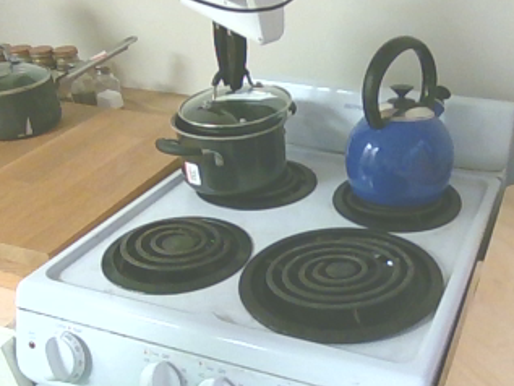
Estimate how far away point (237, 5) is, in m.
0.787
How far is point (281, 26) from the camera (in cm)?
78.6
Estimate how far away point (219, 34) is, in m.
0.860
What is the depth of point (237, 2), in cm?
78.8
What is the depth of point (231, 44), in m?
0.849
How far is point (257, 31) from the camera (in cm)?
77.9
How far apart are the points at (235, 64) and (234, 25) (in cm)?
6.7
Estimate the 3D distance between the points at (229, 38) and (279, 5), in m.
0.106
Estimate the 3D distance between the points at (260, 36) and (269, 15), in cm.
2.8
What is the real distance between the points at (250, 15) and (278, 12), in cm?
3.5
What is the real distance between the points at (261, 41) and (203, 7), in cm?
12.6
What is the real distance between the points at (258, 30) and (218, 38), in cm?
11.8
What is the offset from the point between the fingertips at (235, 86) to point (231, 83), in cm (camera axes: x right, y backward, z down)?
-0.4, 1.6, 0.0
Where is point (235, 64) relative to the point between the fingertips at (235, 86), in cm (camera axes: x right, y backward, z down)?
0.6, 4.0, -2.0
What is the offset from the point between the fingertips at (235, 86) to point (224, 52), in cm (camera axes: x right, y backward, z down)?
-0.9, 3.9, -3.6
